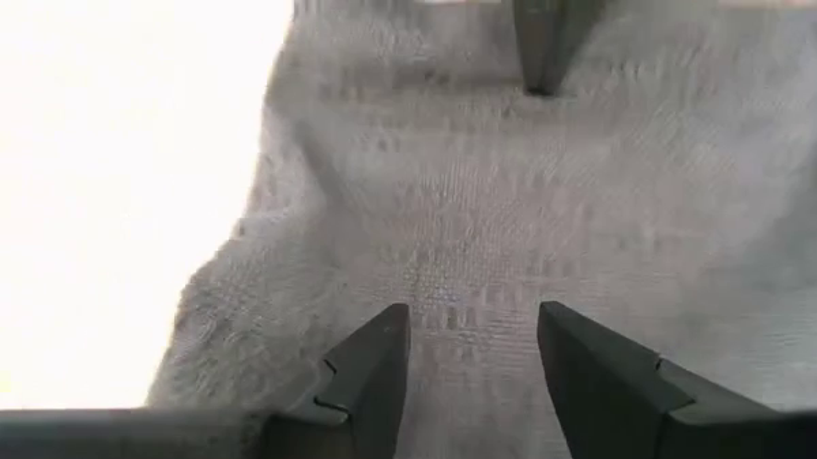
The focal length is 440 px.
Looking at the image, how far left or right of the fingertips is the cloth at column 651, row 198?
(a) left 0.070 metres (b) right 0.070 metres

(b) right 0.070 metres

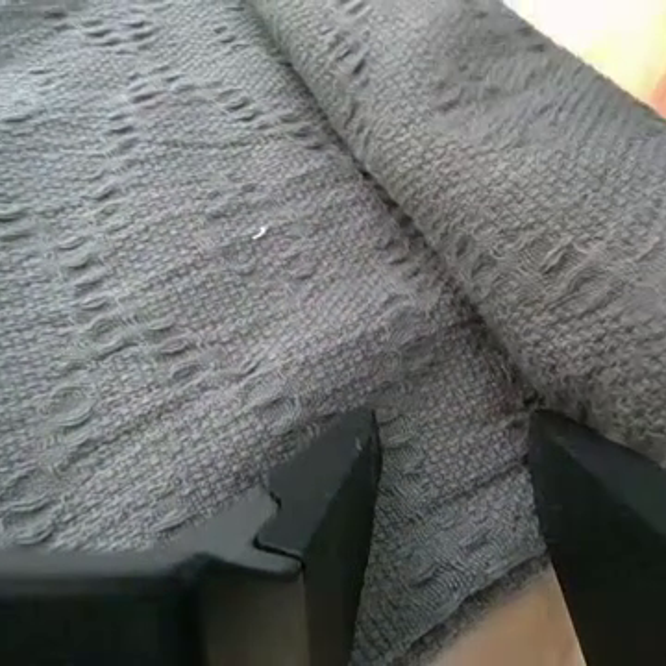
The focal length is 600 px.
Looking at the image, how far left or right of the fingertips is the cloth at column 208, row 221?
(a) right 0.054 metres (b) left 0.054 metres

(b) left 0.054 metres

